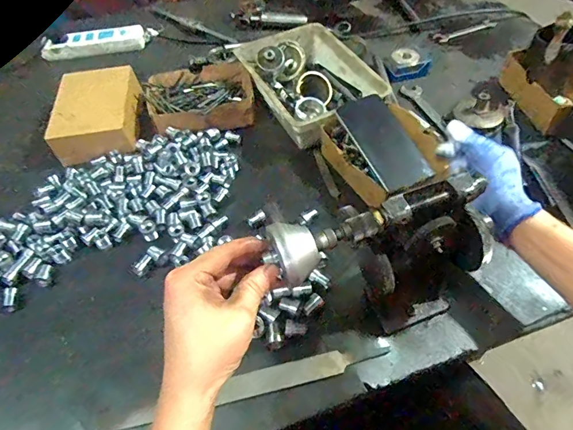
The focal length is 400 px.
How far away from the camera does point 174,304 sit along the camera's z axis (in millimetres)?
273

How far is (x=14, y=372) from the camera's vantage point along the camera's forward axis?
1.413 feet

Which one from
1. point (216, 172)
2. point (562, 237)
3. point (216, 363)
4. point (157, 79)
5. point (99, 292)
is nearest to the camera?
point (216, 363)

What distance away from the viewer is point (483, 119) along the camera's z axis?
0.639 meters

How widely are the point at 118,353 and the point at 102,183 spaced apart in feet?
0.855

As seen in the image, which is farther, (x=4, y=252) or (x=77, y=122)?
(x=77, y=122)

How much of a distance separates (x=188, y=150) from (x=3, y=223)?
0.263 metres

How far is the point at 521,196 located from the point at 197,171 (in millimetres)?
414

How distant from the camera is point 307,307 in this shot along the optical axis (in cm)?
45.8

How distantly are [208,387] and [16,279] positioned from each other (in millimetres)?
373

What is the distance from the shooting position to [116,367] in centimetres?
43.5

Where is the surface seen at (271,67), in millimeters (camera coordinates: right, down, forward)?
(-26, -256, 702)

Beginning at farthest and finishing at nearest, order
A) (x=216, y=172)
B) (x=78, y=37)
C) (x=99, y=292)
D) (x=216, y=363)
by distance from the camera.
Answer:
(x=78, y=37) → (x=216, y=172) → (x=99, y=292) → (x=216, y=363)

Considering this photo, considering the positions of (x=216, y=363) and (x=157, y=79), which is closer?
(x=216, y=363)

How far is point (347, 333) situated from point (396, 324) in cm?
5.7

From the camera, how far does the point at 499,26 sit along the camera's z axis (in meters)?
0.858

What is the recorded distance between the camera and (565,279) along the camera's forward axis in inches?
15.56

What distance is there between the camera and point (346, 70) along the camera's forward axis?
0.704 meters

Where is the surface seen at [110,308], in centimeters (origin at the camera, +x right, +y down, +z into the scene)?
(-20.9, 11.2, 48.1)

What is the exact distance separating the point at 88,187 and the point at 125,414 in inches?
12.64

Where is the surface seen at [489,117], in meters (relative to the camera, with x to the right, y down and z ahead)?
(0.321, -0.154, 0.638)

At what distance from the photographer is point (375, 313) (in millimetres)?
456

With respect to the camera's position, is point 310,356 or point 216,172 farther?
point 216,172
